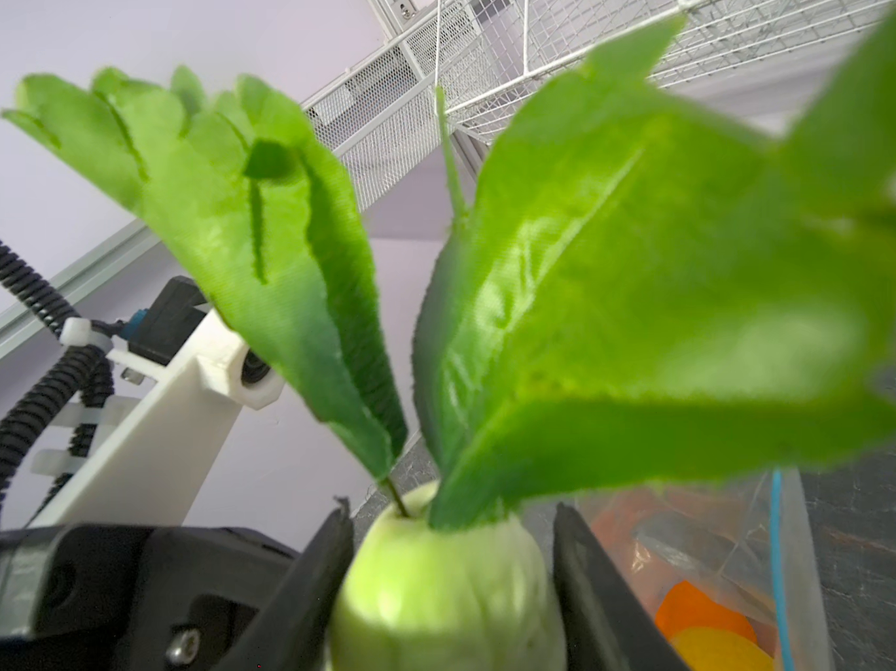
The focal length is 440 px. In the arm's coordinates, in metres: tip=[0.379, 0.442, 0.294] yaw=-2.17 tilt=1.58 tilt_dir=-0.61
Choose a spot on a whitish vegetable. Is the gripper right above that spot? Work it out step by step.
Whitish vegetable: pixel (446, 605)
Going straight down, the gripper lands at: (446, 534)
Error right in the picture ≈ 0.010 m
Error up in the picture ≈ -0.023 m
Picture right, in the arm's axes = (cos(yaw), sin(yaw)) = (cos(-2.17), sin(-2.17)) = (-0.564, -0.826)
Picture up, in the arm's axes = (-sin(yaw), cos(yaw)) = (0.826, -0.564)
Move = error right * picture right + error up * picture up = 0.010 * (-0.564, -0.826) + (-0.023) * (0.826, -0.564) = (-0.025, 0.005) m
Goal = tip + move = (0.379, 0.442) + (-0.025, 0.005) = (0.354, 0.447) m
Distance to move = sqrt((-0.025)^2 + 0.005^2) = 0.025 m
Lined up (within 0.02 m)? 0.025 >= 0.02, so no
